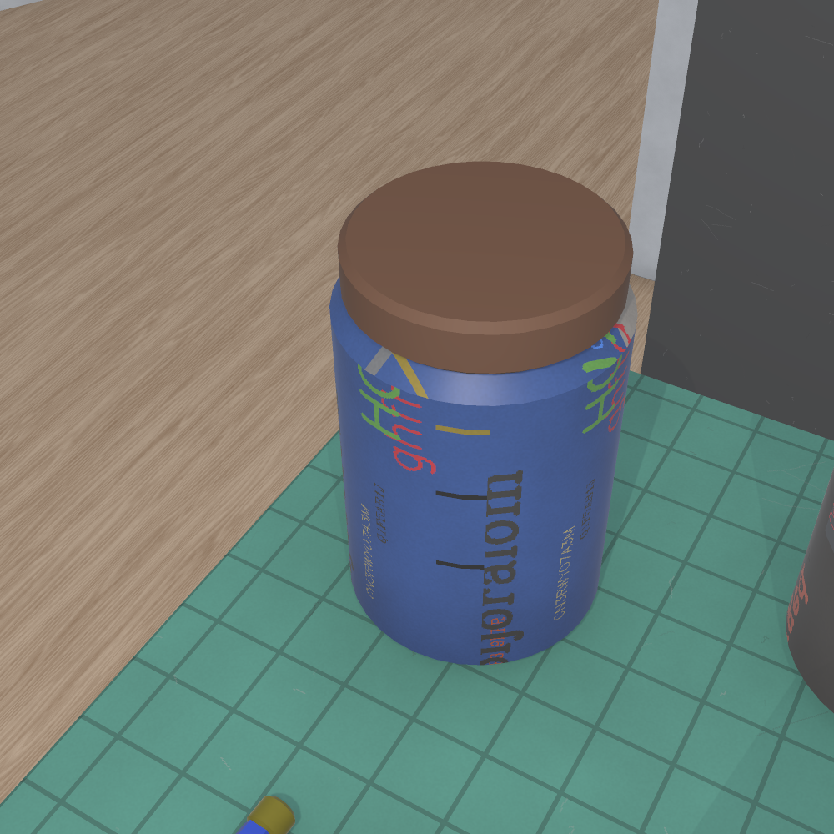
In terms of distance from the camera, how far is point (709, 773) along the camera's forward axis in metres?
0.314

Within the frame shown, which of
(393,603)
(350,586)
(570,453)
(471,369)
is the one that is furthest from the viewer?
(350,586)

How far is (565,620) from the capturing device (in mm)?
333

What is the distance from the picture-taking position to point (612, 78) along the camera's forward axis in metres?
2.414

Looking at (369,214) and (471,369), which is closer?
(471,369)

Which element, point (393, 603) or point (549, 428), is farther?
point (393, 603)

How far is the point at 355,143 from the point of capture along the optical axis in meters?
2.239

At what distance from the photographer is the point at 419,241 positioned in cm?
27.7

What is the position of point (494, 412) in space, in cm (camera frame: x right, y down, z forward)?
(1.8, -0.1, 26.6)

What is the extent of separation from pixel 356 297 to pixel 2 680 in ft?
4.073

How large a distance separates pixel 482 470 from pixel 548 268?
50mm

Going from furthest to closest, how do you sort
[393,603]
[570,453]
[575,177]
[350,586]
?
[575,177] > [350,586] > [393,603] > [570,453]

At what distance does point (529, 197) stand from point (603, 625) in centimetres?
13.2

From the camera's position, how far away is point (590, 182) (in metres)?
2.131

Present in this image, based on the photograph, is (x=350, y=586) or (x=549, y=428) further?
(x=350, y=586)

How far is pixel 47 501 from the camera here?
157.6 centimetres

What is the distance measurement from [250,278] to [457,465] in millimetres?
1693

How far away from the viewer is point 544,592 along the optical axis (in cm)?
31.7

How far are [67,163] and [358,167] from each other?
0.540 metres

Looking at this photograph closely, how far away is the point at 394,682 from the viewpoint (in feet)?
1.101

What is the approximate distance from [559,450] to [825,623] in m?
0.091

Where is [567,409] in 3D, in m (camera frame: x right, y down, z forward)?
(0.035, -0.002, 0.272)

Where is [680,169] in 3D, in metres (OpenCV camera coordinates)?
(0.160, -0.151, 0.721)
